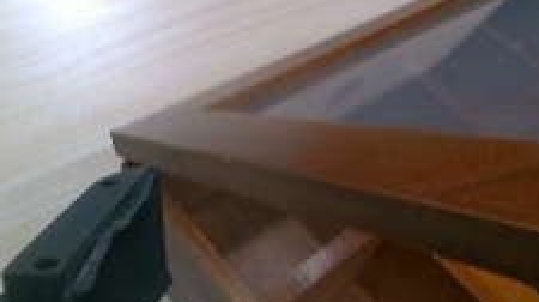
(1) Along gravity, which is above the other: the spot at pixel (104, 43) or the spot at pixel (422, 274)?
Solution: Of the spot at pixel (104, 43) and the spot at pixel (422, 274), the spot at pixel (422, 274) is higher.
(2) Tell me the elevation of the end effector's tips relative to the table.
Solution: The tool tip's height over the table is 104 mm.
